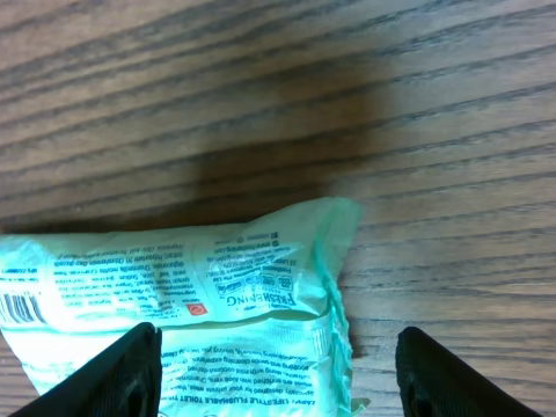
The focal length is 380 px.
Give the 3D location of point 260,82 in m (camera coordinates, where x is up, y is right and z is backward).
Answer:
(0.036, -0.005, -0.108)

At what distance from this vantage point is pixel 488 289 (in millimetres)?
120

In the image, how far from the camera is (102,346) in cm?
11.7

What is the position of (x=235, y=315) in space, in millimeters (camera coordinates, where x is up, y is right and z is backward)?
(-30, -12, -107)

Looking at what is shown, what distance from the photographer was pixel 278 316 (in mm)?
103

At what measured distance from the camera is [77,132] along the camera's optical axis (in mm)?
121

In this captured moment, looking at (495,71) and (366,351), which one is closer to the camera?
(495,71)

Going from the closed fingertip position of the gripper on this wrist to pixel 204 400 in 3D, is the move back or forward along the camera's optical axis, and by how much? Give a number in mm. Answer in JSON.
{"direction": "forward", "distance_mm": 20}

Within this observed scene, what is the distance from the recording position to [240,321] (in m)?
0.107

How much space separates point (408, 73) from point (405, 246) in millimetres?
52

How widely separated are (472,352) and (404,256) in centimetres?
4.5

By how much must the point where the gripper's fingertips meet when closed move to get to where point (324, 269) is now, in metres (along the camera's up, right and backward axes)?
(0.019, 0.010, -0.002)

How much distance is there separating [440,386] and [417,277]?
2.17 inches

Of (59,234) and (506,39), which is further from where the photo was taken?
(59,234)

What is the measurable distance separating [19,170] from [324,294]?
110 millimetres

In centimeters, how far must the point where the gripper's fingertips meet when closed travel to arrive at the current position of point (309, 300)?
1.2

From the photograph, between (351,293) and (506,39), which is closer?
(506,39)

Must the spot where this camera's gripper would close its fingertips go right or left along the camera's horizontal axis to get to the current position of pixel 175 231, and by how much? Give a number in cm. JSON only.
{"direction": "left", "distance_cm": 3.2}

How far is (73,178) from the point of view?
0.127 meters

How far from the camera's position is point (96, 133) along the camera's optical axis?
120 millimetres

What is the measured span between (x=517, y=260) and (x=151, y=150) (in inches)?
4.73

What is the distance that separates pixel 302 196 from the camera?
0.386 feet

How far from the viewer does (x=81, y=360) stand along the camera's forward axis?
0.120 m

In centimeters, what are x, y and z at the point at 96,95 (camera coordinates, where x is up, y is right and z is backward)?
(3.5, -5.5, -11.6)

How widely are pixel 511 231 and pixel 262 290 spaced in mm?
78
